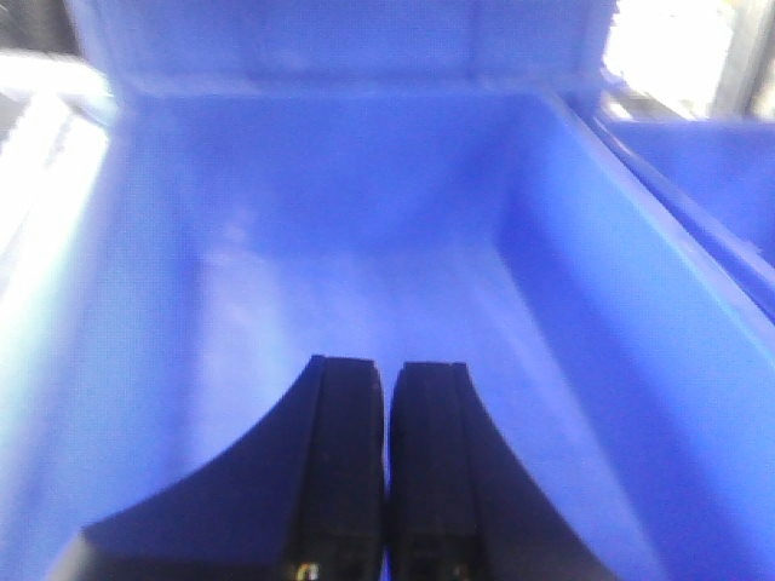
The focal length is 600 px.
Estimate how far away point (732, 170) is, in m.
0.611
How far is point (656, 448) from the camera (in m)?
0.369
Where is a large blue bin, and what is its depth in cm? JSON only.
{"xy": [369, 180], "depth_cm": 53.8}
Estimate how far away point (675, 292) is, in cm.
34.7
